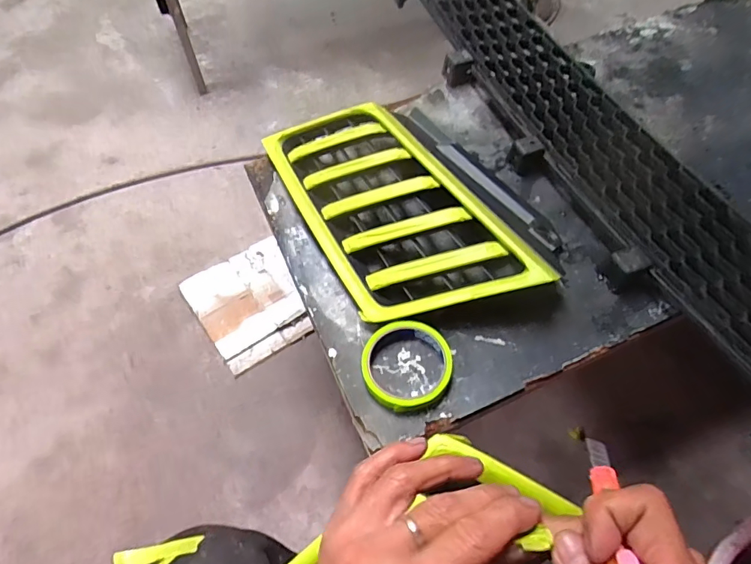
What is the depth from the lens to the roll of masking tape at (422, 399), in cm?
49.9
